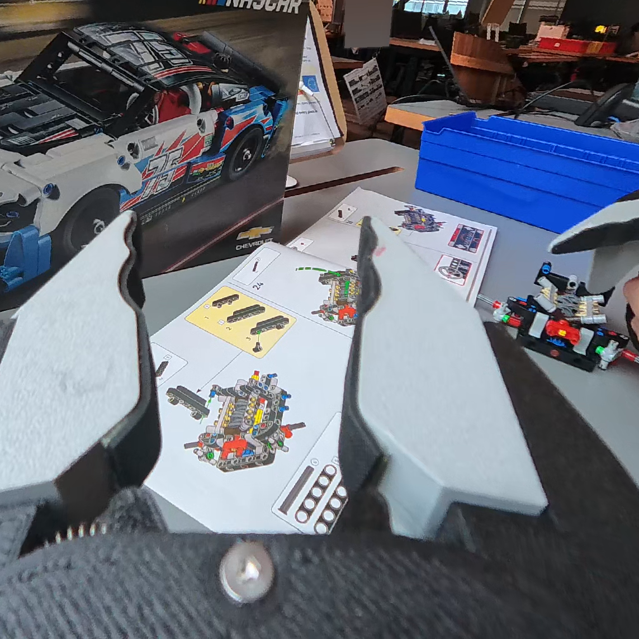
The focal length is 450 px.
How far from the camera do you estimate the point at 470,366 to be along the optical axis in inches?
3.43

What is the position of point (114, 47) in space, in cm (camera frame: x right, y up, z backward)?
(-14.4, 19.1, -27.4)

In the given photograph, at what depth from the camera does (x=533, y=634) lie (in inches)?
2.13

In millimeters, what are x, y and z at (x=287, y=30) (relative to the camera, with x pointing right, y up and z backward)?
(-28, 248, -353)

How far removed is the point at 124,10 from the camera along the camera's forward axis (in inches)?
10.46

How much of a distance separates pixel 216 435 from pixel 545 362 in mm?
272

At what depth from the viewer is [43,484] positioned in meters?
0.061

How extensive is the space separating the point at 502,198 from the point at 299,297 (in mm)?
408

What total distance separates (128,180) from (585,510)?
13.98 inches

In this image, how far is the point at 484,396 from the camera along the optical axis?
8.2 cm

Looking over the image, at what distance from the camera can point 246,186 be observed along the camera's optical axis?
41.6cm

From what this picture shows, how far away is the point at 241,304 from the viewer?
373mm

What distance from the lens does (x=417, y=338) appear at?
9.1cm

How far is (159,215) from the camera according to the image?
0.371m

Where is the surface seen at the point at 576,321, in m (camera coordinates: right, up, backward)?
(0.202, 0.004, -0.403)
